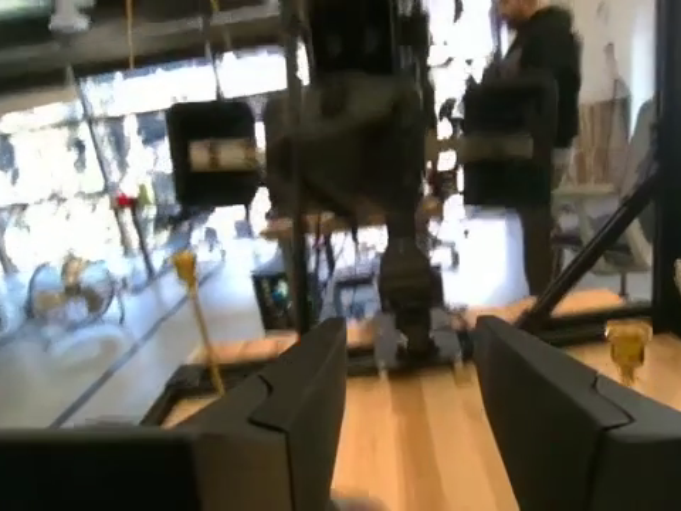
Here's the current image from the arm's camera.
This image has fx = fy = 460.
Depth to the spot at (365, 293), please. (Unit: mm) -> 2901 millimetres
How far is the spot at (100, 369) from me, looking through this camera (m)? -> 2.934 metres
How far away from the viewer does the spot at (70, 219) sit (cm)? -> 426.8 centimetres
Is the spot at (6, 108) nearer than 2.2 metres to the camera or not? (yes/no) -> no
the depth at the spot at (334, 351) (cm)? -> 8.7 centimetres
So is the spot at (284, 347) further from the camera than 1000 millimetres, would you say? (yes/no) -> no
